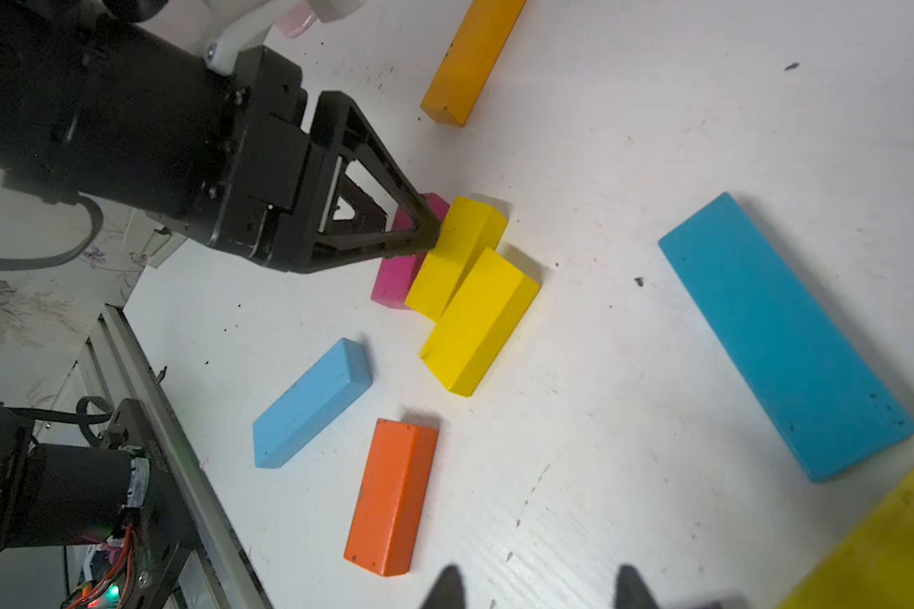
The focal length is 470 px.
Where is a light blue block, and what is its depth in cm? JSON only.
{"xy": [837, 415], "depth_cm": 13.1}
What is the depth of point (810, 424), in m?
0.13
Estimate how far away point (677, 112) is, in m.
0.20
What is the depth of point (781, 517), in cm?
14.1
